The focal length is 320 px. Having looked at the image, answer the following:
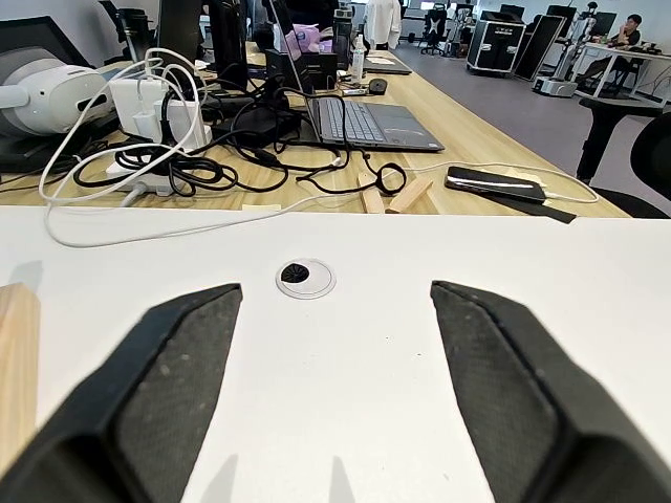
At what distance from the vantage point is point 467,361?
0.262 ft

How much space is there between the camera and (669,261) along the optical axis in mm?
372

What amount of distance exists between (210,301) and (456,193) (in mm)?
485

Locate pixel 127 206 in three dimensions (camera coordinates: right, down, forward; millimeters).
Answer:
(-262, -79, 402)

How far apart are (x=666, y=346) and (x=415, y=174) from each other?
0.384 meters

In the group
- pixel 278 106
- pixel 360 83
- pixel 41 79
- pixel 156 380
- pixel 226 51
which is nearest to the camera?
pixel 156 380

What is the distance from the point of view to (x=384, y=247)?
1.169 feet

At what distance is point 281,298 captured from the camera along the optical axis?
288mm

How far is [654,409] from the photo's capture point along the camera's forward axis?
0.226 meters

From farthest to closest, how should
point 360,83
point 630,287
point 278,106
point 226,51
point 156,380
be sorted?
point 360,83 > point 226,51 > point 278,106 > point 630,287 > point 156,380

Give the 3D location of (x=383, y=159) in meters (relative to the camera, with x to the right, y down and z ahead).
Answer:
(0.089, -0.203, 0.588)

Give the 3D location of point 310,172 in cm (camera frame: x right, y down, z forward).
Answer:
(-3.9, -15.9, 51.8)

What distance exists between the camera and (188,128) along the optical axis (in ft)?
1.534

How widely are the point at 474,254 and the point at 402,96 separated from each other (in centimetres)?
84.2

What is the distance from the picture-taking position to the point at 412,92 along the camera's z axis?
41.88 inches

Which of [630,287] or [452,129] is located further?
[452,129]

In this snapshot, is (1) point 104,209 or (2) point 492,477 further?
(1) point 104,209

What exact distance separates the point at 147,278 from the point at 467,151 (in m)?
0.617

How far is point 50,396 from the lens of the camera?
0.205 m

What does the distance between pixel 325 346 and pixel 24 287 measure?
269 millimetres

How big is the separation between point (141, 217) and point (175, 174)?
0.257ft

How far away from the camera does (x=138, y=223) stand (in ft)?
1.176

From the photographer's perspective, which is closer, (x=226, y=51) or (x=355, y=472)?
(x=355, y=472)
